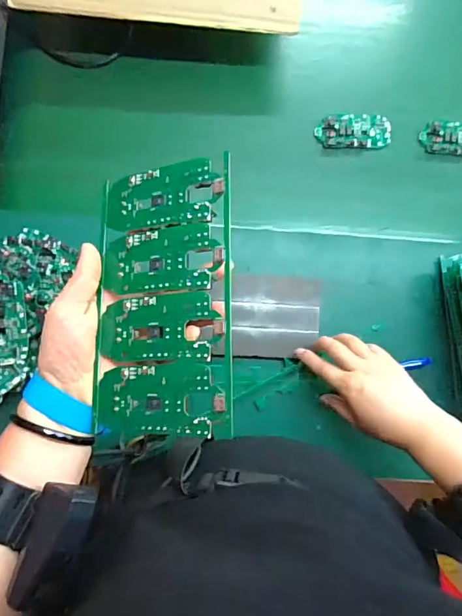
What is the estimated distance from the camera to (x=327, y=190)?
1.845 feet

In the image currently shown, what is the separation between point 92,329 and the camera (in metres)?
0.316

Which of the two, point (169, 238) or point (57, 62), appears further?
point (57, 62)

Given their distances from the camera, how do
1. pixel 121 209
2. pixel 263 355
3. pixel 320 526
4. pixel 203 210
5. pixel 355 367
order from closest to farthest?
pixel 320 526, pixel 203 210, pixel 121 209, pixel 355 367, pixel 263 355

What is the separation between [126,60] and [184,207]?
395 mm

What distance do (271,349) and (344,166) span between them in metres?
0.255

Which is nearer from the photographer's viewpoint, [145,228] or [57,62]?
[145,228]

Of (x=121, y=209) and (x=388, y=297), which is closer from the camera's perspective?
(x=121, y=209)

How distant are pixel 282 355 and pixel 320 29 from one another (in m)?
0.440

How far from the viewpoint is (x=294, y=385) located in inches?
20.97

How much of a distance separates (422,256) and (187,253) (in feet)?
1.231

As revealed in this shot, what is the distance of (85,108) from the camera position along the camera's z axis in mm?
586

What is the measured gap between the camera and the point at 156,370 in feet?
0.973

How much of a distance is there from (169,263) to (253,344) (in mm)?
257

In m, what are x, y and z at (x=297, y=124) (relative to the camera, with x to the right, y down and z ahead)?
(0.086, -0.238, 0.569)

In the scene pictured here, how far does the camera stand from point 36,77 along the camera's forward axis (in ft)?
1.857

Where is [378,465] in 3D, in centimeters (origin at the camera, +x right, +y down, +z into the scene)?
(18.9, 20.3, 56.3)

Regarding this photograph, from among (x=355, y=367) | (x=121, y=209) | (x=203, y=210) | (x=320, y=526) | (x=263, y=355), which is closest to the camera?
(x=320, y=526)

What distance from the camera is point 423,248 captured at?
55.5 centimetres

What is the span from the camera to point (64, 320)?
305 millimetres

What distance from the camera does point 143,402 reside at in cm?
29.7

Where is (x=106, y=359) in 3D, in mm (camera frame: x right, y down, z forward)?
(-91, 37, 318)

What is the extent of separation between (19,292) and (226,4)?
40.3 cm
